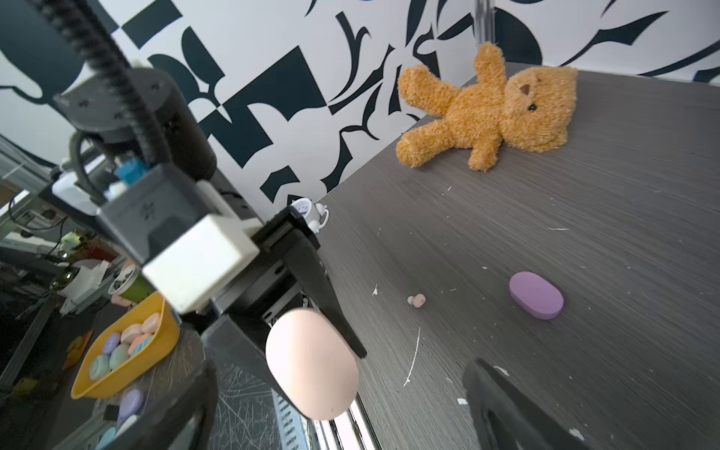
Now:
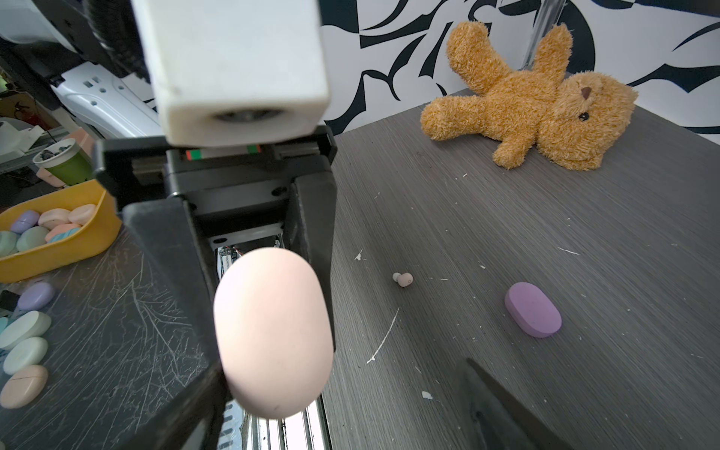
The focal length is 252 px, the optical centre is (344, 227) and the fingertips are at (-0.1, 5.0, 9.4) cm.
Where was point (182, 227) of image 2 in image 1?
[233, 330]
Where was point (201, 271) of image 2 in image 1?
[255, 349]
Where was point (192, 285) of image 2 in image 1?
[254, 359]
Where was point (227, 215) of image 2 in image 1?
[259, 301]
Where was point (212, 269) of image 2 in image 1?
[261, 345]
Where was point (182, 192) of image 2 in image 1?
[224, 309]
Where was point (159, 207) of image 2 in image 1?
[216, 326]
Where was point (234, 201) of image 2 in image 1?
[258, 292]
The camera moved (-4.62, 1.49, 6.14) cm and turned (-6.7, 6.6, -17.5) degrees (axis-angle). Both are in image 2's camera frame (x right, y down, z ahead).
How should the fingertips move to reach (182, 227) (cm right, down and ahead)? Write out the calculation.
Match in image 1: (233, 330)
Lens distortion: small, but non-square pixels can throw off triangulation
Depth by eye ~ 10.1 cm
Right of the camera = (x - centre x) * depth / focal length = (182 - 344) * 10.1 / 252 = -6.5 cm
Down from the camera = (y - centre y) * depth / focal length = (227 - 227) * 10.1 / 252 = 0.0 cm
From the fingertips = (right, down, depth) - fingertips = (-6.5, 0.0, 10.1) - (-0.1, 5.0, 9.4) = (-6.4, -5.0, 0.7) cm
Between the fingers? no
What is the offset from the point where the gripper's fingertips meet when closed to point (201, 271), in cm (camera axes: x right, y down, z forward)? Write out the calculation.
Match in image 1: (255, 349)
Lens distortion: small, but non-square pixels can throw off triangulation
Depth by eye ~ 10.4 cm
Right of the camera = (x - centre x) * depth / focal length = (201 - 344) * 10.4 / 252 = -5.9 cm
Down from the camera = (y - centre y) * depth / focal length = (271 - 227) * 10.4 / 252 = 1.8 cm
From the fingertips = (right, down, depth) - fingertips = (-5.9, 1.8, 10.4) - (-0.1, 5.0, 9.4) = (-5.8, -3.2, 1.0) cm
Between the fingers? no
